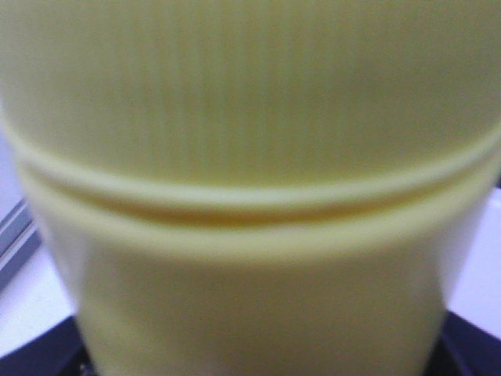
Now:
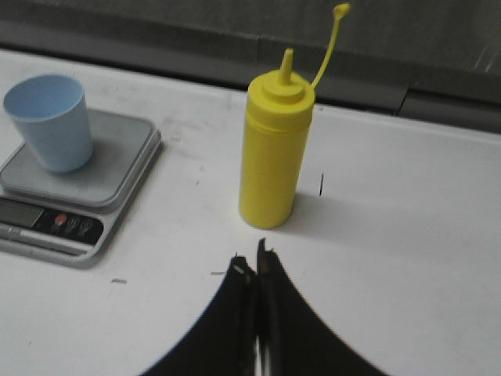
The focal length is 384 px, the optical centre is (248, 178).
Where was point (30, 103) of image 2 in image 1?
out of view
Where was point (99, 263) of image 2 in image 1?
out of view
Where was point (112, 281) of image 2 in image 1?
out of view
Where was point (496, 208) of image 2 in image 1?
out of view
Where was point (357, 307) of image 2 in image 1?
out of view
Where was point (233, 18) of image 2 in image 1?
out of view
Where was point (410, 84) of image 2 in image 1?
out of view
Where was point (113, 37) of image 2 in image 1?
out of view
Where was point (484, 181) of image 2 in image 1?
out of view
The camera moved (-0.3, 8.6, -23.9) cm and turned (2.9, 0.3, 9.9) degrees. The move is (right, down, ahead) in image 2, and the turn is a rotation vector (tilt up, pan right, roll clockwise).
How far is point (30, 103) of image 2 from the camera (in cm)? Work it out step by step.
Match in image 1: out of view, so can't triangulate
Depth by eye: about 40.9 cm
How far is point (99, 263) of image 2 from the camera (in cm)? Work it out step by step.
Match in image 1: out of view, so can't triangulate
Depth by eye: about 40.3 cm
